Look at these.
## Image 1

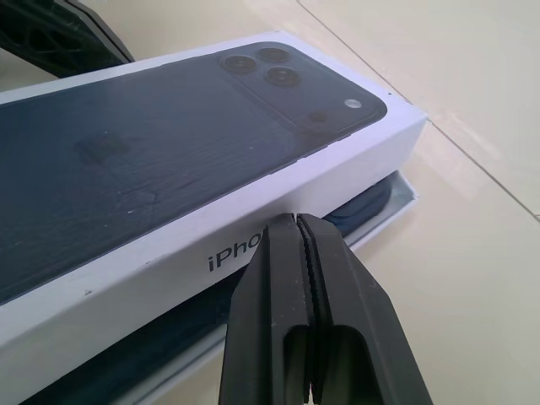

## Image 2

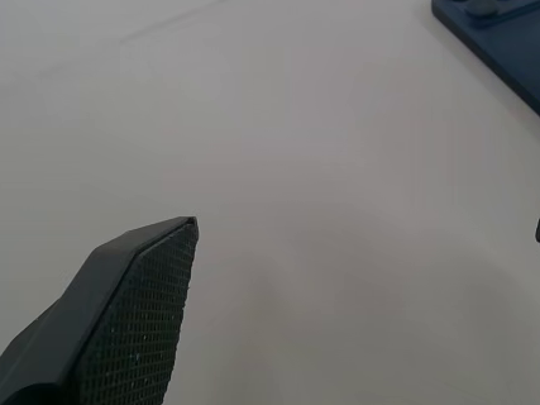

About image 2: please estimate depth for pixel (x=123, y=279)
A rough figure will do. Pixel (x=123, y=279) has a depth from the camera of 7 centimetres.
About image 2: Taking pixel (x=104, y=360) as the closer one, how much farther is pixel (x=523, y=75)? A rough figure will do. The distance from the camera to pixel (x=523, y=75) exceeds that to pixel (x=104, y=360) by 14 centimetres.
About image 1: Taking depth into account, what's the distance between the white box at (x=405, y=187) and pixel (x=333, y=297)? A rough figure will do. A straight line from the white box at (x=405, y=187) to pixel (x=333, y=297) would be 11 centimetres long.
